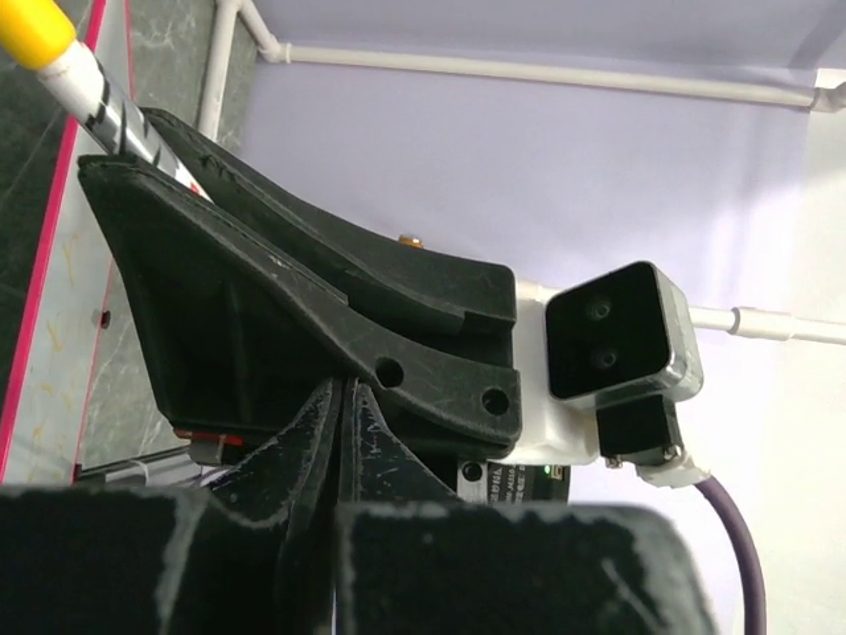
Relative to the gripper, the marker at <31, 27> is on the left.
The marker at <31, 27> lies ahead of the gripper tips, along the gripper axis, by 0.3 inches.
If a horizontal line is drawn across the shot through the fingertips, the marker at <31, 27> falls above it.
